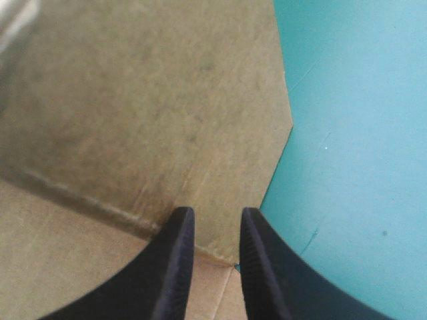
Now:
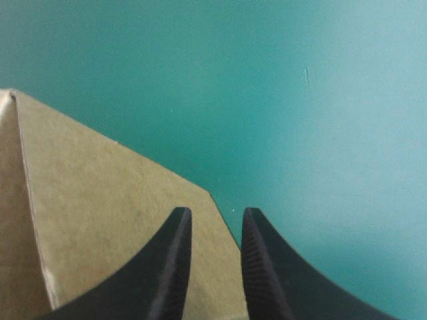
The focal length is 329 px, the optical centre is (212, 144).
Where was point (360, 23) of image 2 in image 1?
out of view
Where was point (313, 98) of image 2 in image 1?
out of view
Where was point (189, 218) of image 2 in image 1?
on the gripper
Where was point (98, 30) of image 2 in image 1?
out of view
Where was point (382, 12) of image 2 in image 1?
out of view
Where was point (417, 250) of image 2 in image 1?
out of view
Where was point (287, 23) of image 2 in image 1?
out of view
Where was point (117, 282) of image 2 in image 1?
on the gripper
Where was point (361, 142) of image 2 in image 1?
out of view
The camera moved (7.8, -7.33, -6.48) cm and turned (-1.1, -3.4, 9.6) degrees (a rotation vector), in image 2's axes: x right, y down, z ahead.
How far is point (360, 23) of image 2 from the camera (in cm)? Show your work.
In image 1: out of view, so can't triangulate
Estimated depth: about 27.1 cm
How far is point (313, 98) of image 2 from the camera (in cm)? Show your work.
In image 1: out of view, so can't triangulate
Estimated depth: about 26.9 cm
